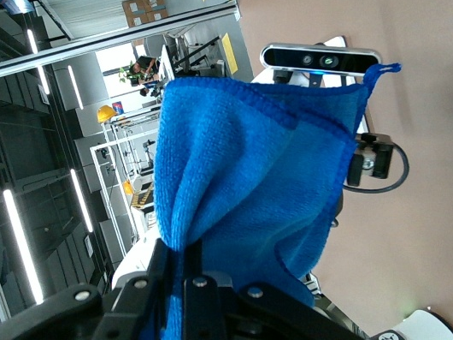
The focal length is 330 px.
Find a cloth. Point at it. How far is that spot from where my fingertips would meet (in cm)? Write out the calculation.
Where the fingertips would meet: pixel (178, 256), depth ≈ 16.4 cm
Cloth: pixel (258, 177), depth ≈ 14.8 cm
Ahead = object depth - fingertip depth = 14.8 - 16.4 = -1.6 cm
Right of the fingertips ≈ 3.7 cm
Down from the fingertips ≈ -4.1 cm
Straight-line distance = √(ahead² + right² + down²) = √((-1.6)² + 3.7² + (-4.1)²) = 5.7 cm
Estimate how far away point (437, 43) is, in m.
0.510
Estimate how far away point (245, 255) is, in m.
0.162
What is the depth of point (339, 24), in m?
0.724
